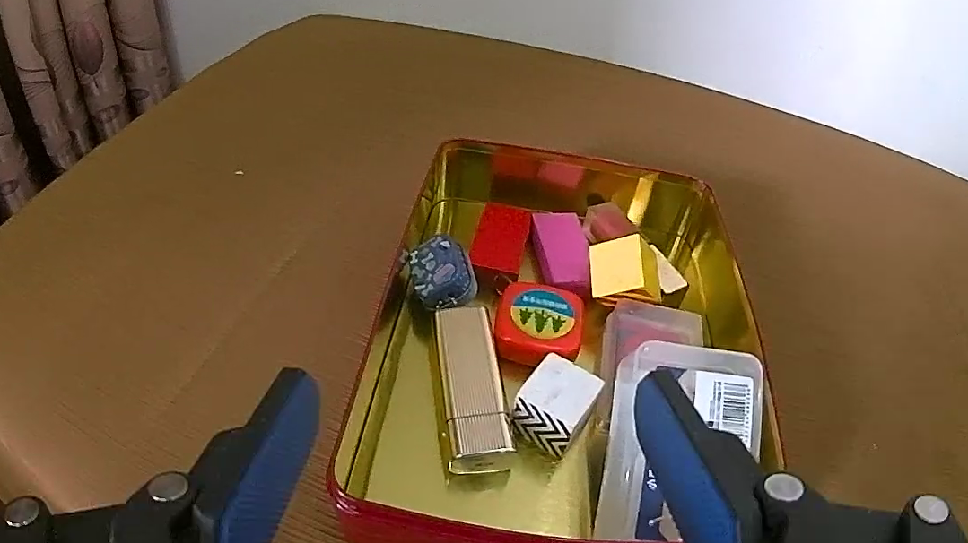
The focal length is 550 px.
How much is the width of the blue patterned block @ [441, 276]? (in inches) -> ~1.4 in
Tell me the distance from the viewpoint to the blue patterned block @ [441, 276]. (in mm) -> ~288 mm
